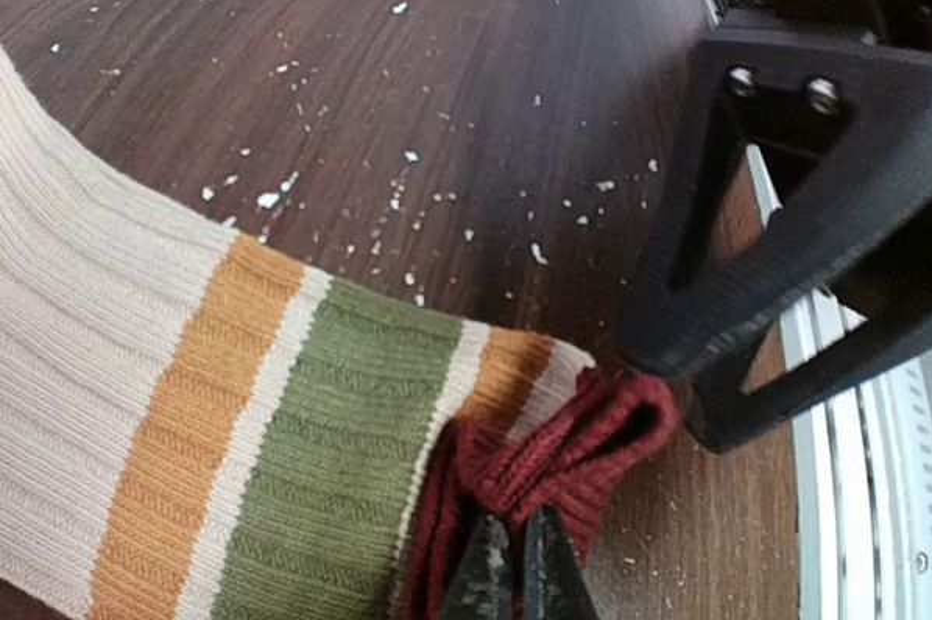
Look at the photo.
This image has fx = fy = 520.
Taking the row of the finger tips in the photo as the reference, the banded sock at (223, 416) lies above it.
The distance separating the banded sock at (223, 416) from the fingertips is 2.4 inches.
